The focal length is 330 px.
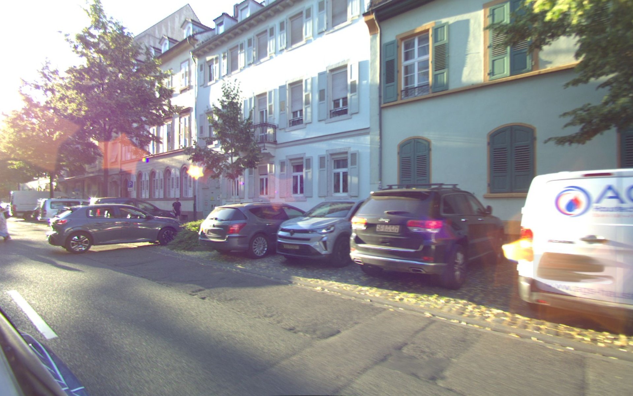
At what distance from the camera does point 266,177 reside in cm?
1827

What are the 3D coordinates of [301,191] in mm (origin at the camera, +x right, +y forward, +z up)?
(-514, 16618, 276)

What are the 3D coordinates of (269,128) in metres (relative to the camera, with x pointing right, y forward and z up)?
(-2.26, 17.71, 3.56)

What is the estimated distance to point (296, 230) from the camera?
24.0ft

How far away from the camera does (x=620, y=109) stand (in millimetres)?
6207

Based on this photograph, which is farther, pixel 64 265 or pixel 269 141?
pixel 269 141

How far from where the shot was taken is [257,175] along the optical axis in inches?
734

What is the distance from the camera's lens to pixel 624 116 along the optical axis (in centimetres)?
671

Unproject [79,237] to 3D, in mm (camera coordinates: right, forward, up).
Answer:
(-7003, 9915, -1193)

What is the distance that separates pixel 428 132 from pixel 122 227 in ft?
35.9

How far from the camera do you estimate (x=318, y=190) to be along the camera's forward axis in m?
15.4

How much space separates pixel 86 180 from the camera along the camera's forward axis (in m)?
37.1

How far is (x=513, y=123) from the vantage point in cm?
1026

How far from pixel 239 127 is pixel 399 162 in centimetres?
618

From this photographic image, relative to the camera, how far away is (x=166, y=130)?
25766mm

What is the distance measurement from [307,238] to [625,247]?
5143mm

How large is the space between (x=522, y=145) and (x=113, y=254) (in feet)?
41.7

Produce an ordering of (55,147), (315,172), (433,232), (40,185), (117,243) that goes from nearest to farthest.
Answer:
(433,232), (117,243), (315,172), (55,147), (40,185)

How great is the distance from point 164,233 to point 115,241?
1.52 meters

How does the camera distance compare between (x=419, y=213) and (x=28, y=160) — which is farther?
(x=28, y=160)

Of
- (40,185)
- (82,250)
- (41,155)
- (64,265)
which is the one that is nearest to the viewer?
(64,265)

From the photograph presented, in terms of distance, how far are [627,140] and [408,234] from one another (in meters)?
7.64

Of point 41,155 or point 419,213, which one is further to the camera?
point 41,155
